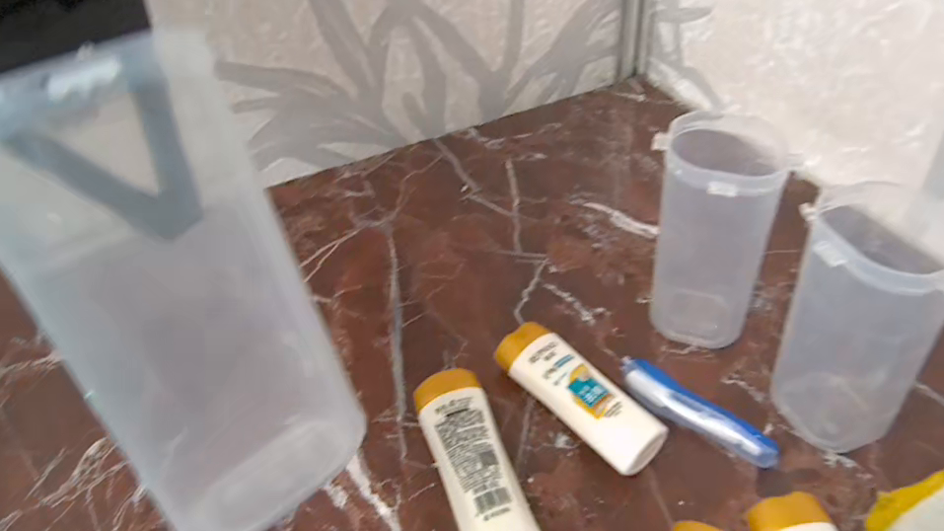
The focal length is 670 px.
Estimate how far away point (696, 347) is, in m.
0.479
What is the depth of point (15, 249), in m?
0.173
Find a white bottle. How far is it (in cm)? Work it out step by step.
Pixel: (615, 426)
Edge pixels: (509, 336), (650, 457)
Span in the image = √((650 - 509)² + (457 - 336)²) = 186 px
True span ≈ 12.0 cm
Distance = focal length · true span / span in the image = 670 · 12.0 / 186 = 43.2 cm
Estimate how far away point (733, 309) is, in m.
0.454
